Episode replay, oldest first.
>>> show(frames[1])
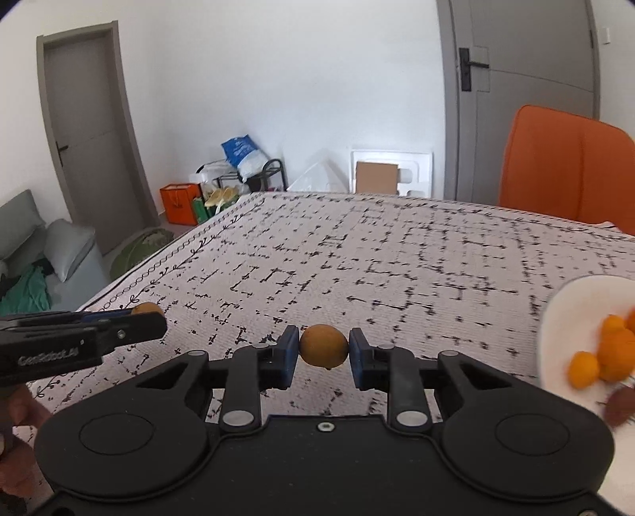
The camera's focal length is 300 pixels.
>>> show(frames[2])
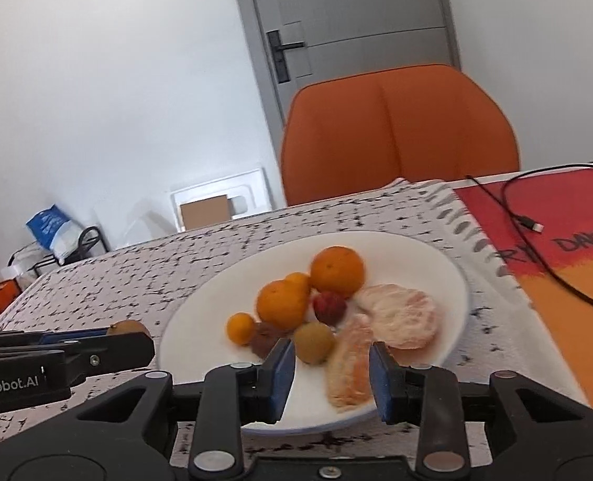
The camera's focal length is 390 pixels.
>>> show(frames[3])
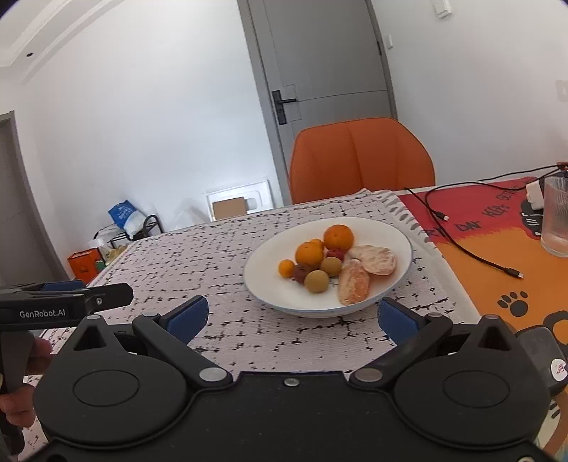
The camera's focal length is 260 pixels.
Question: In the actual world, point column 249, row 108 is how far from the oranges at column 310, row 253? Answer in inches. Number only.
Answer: 61.5

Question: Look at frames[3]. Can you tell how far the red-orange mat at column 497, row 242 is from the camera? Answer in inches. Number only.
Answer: 12.4

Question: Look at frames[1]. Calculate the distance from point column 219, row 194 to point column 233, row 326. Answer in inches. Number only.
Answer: 75.2

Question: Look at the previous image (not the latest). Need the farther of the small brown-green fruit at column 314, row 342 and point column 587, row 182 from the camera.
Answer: point column 587, row 182

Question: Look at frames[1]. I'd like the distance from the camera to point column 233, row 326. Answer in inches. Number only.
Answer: 9.1

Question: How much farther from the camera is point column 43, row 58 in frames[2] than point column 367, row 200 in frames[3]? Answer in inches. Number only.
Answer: 40.5

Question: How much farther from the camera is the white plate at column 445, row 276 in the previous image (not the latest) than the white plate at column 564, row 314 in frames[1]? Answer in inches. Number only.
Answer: 3.4

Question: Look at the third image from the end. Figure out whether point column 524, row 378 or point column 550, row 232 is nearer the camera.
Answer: point column 524, row 378

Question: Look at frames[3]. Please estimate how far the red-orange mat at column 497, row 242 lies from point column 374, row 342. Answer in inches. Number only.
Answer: 10.5

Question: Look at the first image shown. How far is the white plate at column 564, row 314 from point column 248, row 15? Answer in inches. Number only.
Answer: 82.8

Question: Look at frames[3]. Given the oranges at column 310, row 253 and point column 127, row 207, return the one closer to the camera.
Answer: oranges at column 310, row 253

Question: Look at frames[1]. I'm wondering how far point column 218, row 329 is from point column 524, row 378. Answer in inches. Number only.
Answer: 9.2

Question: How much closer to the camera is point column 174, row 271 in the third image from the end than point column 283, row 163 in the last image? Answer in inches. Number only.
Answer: 56.4

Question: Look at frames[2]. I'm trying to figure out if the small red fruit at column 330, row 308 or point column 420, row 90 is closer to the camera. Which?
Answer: small red fruit at column 330, row 308

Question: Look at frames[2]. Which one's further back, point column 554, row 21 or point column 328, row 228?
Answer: point column 554, row 21

